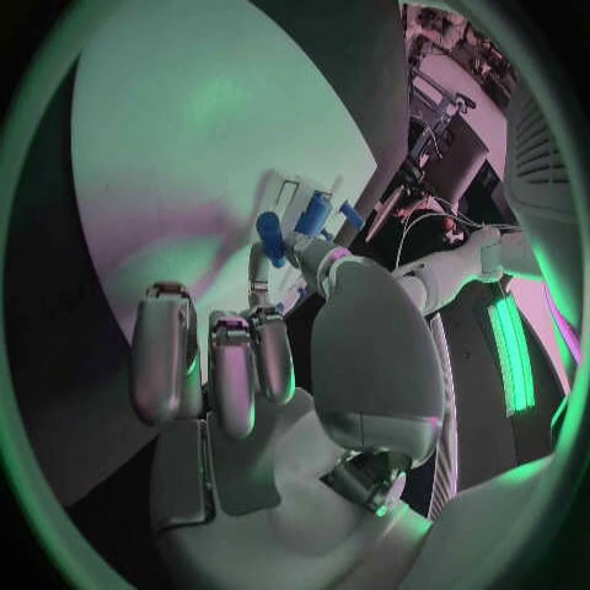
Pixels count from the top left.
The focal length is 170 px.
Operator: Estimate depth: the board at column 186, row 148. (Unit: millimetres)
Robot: 55
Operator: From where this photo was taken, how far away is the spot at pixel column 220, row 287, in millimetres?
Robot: 147
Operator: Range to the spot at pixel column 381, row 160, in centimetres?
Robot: 26.7
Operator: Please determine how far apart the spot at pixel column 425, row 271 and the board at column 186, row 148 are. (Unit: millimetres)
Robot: 439
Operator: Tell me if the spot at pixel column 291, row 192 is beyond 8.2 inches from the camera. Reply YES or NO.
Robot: NO
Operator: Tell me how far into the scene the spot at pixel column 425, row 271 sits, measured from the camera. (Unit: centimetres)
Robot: 30.5
